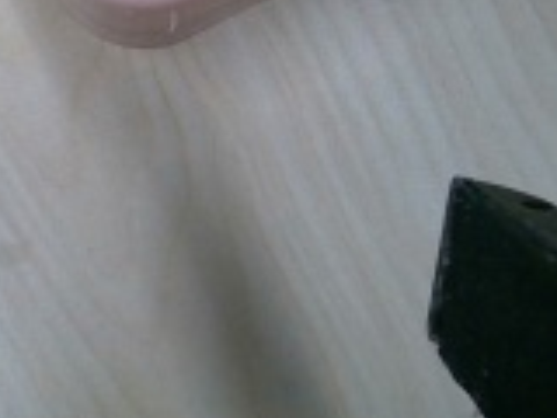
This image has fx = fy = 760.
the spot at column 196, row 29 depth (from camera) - 157 millimetres.
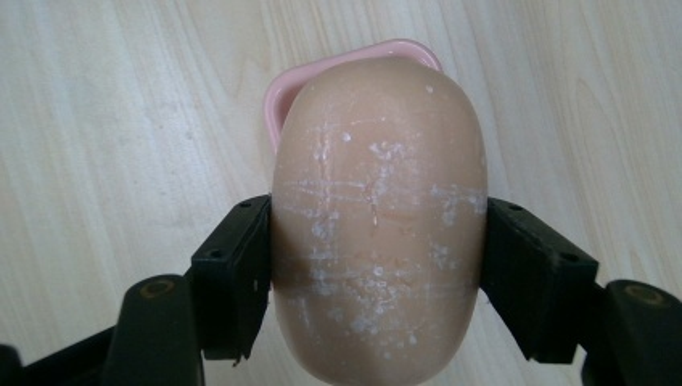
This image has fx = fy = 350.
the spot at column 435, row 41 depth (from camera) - 189 millimetres.
